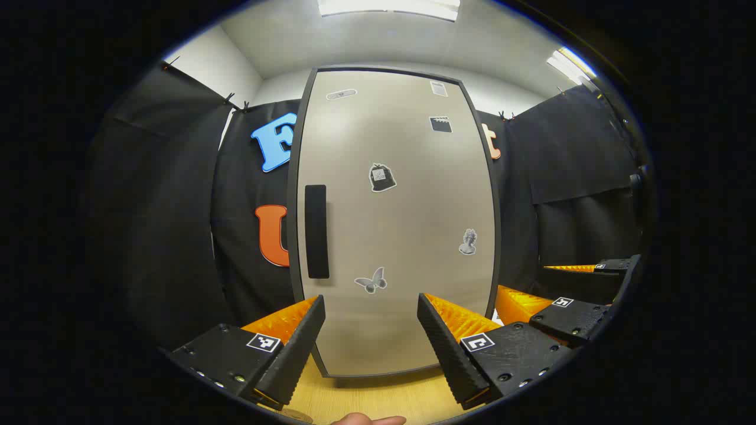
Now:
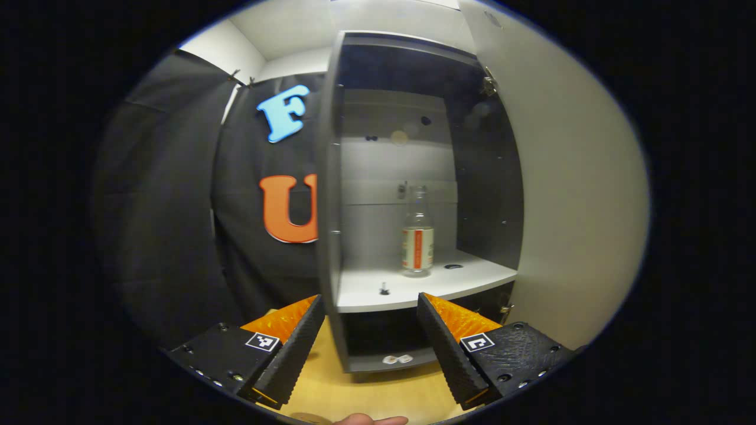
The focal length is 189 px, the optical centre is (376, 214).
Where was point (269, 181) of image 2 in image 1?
[263, 210]
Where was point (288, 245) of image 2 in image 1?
[281, 268]
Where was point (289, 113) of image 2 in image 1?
[280, 142]
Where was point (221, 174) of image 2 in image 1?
[219, 200]
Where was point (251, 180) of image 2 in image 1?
[247, 208]
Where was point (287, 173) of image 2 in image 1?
[279, 203]
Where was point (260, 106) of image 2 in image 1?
[253, 134]
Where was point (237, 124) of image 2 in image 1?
[232, 151]
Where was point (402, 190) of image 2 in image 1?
hidden
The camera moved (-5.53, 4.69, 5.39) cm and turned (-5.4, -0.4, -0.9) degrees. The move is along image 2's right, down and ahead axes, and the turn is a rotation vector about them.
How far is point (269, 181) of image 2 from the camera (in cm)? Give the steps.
Match in image 1: (263, 210)
Lens distortion: too large to triangulate
Depth by eye ≈ 61.7 cm
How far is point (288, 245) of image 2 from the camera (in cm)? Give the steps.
Match in image 1: (281, 268)
Lens distortion: too large to triangulate
Depth by eye ≈ 62.6 cm
